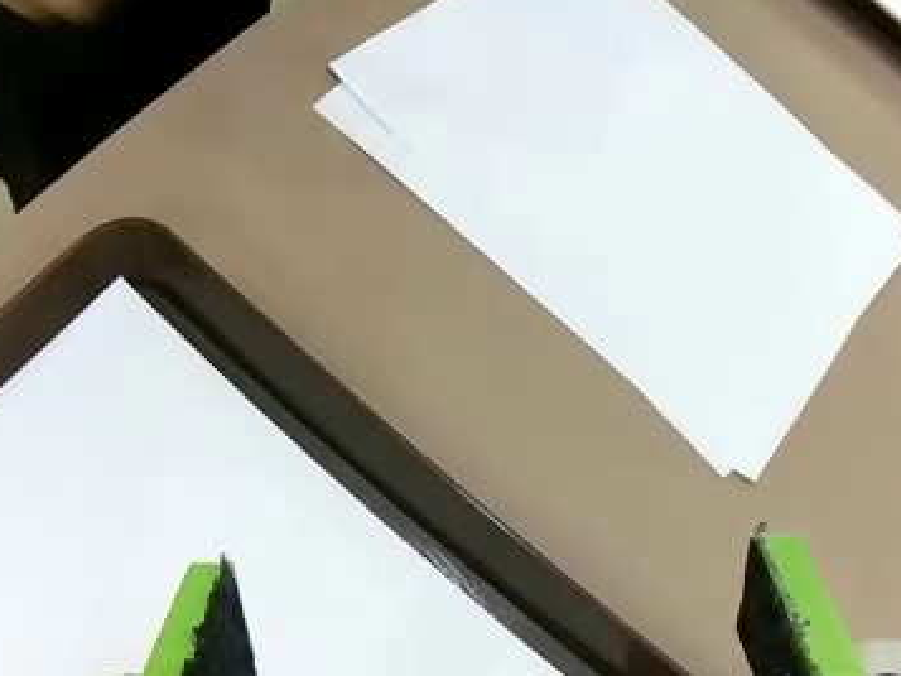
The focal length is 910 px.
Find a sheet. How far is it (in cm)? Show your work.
Location: (561, 117)
Edges: (432, 2), (832, 362)
Apparent size = sqrt((832 - 432)^2 + (362 - 2)^2) = 538 px
True size ≈ 30.4 cm
Distance = focal length * true size / apparent size = 910 * 30.4 / 538 = 51.4 cm
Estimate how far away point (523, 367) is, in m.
0.432
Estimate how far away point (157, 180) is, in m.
0.437
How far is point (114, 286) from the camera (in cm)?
39.7
